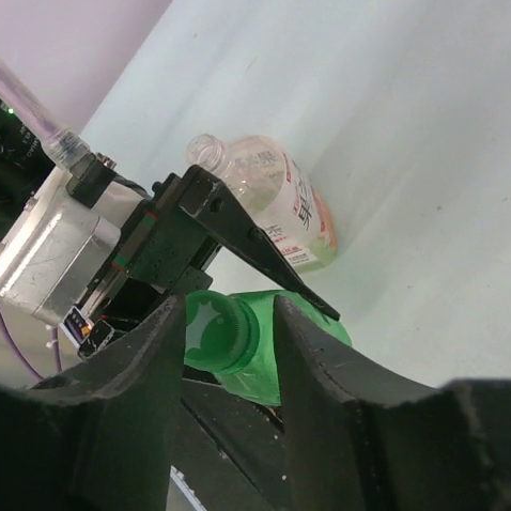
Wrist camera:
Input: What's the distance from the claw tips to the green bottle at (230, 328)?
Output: I estimate 0.5 in.
